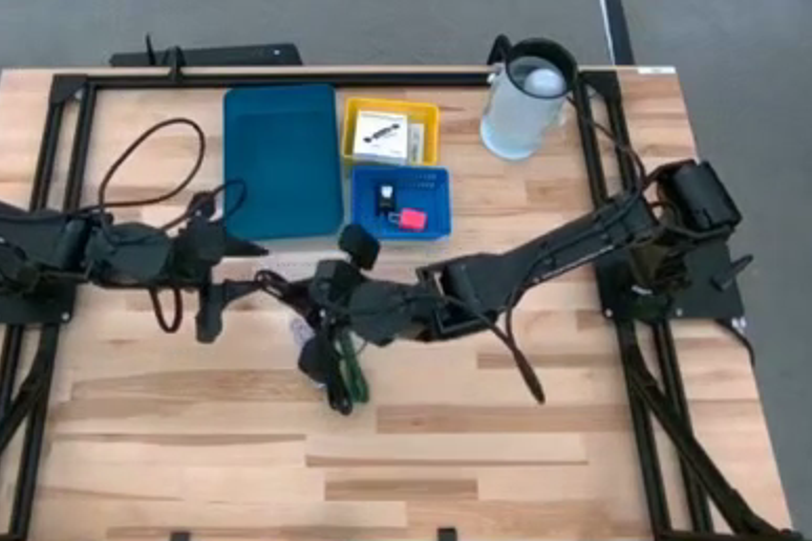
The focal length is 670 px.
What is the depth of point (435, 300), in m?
0.708
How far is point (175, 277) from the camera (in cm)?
79.6
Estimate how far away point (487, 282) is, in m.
0.704
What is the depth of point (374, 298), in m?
0.677
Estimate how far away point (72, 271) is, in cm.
74.1
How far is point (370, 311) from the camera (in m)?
0.676
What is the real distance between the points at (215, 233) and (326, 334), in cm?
17.5
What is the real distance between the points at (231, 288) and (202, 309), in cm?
4.4
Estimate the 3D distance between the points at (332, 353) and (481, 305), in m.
0.184
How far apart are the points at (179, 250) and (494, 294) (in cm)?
36.2
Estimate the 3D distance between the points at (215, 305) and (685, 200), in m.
0.520
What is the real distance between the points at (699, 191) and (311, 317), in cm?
43.5
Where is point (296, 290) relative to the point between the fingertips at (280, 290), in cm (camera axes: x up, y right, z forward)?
0.1, 2.2, -0.6
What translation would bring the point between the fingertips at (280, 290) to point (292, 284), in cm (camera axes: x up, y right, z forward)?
1.0, 1.7, -1.3
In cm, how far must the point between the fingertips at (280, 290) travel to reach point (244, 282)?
4.8
